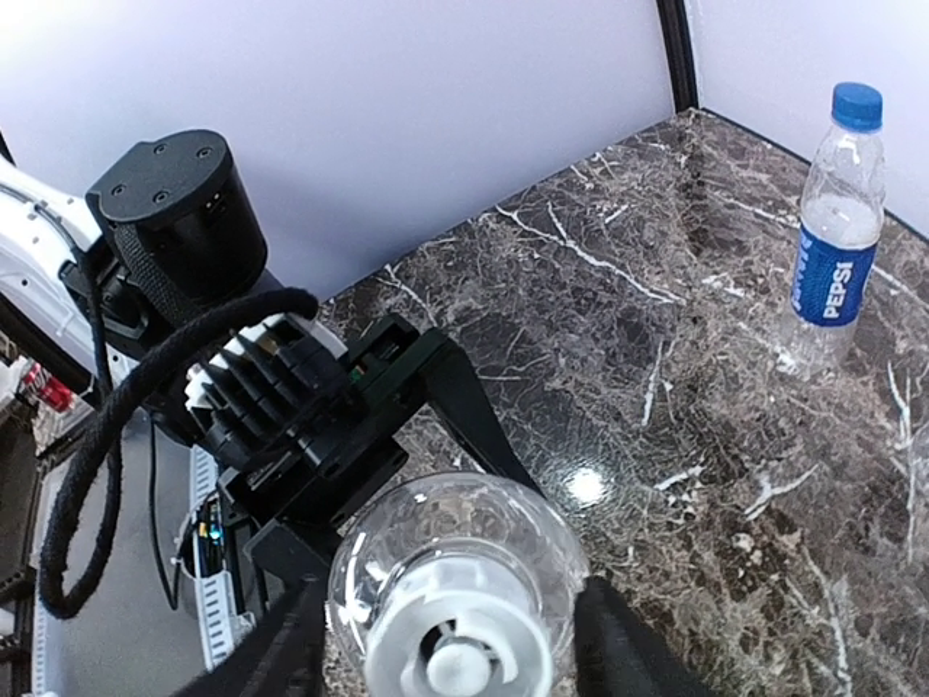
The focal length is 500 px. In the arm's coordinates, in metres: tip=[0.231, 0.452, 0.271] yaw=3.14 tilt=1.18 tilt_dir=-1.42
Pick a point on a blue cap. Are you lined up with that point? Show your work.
Blue cap: pixel (857, 119)
Going straight down, the gripper lands at: (452, 602)
Error right in the image ≈ 0.217 m
Error up in the image ≈ 0.188 m
Image right, in the arm's axes = (cos(yaw), sin(yaw)) = (cos(3.14), sin(3.14)) = (-1.000, 0.002)
Image up, in the arm's axes = (-sin(yaw), cos(yaw)) = (-0.002, -1.000)
Move = error right * image right + error up * image up = 0.217 * (-1.000, 0.002) + 0.188 * (-0.002, -1.000) = (-0.217, -0.188) m
Goal = tip + move = (0.231, 0.452) + (-0.217, -0.188) = (0.014, 0.264) m
Length of the move = sqrt((-0.217)^2 + (-0.188)^2) = 0.287 m
Lined up (within 0.02 m)? 0.287 >= 0.02, so no
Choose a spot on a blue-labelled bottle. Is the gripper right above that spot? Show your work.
Blue-labelled bottle: pixel (844, 192)
Going straight down, the gripper lands at: (452, 602)
Error right in the image ≈ 0.212 m
Error up in the image ≈ 0.185 m
Image right, in the arm's axes = (cos(yaw), sin(yaw)) = (cos(3.14), sin(3.14)) = (-1.000, 0.002)
Image up, in the arm's axes = (-sin(yaw), cos(yaw)) = (-0.002, -1.000)
Move = error right * image right + error up * image up = 0.212 * (-1.000, 0.002) + 0.185 * (-0.002, -1.000) = (-0.212, -0.185) m
Goal = tip + move = (0.231, 0.452) + (-0.212, -0.185) = (0.019, 0.267) m
Length of the move = sqrt((-0.212)^2 + (-0.185)^2) = 0.281 m
Lined up (within 0.02 m)? 0.281 >= 0.02, so no
